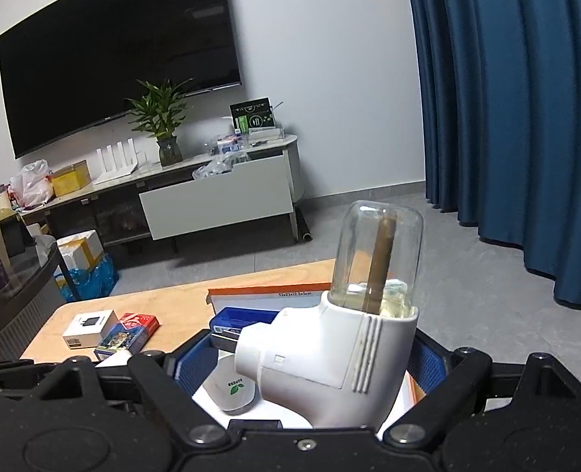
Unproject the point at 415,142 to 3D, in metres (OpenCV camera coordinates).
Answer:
(0.632, -0.485, 1.635)

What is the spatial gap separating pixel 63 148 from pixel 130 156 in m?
0.460

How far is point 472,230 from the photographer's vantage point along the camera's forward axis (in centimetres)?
127.6

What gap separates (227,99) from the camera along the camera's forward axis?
1.545m

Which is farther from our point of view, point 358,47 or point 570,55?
point 358,47

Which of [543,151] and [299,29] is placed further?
[299,29]

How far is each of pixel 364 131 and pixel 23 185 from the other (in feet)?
5.626

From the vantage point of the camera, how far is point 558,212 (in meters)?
0.774

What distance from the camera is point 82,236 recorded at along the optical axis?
1269mm

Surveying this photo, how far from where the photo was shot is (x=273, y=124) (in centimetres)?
151.1

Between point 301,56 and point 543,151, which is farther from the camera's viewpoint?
point 301,56

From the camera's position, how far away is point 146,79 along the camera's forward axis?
55.77 inches

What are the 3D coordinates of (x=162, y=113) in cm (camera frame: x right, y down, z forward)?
(-54.5, -52.4, 132.4)

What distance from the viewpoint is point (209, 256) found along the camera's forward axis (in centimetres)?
150.1

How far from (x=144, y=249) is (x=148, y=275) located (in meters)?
0.333

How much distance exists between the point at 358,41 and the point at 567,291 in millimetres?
1365

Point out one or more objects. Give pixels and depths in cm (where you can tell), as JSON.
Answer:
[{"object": "clear glass bottle", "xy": [358, 262]}, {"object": "dark side table", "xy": [17, 303], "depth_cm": 48.8}]

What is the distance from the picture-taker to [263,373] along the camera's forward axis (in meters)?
0.103
